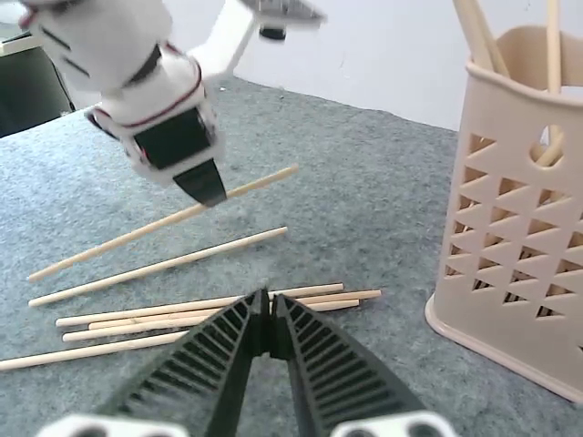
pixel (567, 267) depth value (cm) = 18
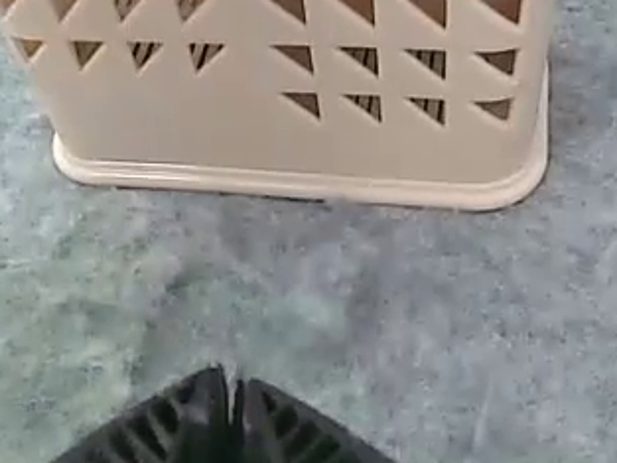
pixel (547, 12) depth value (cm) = 19
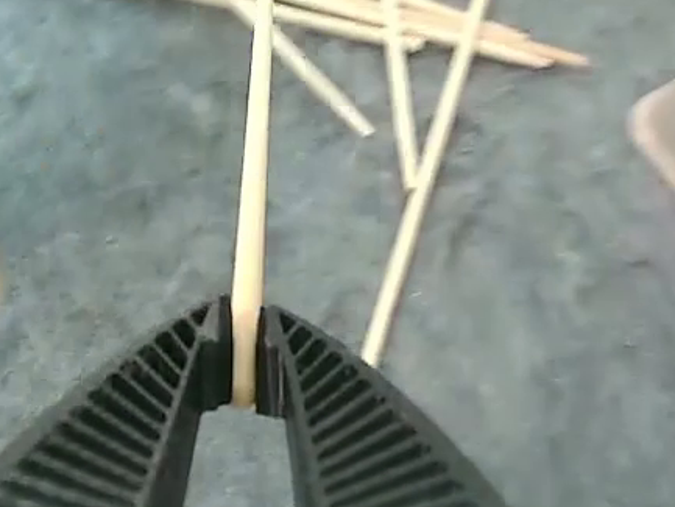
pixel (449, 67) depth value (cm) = 29
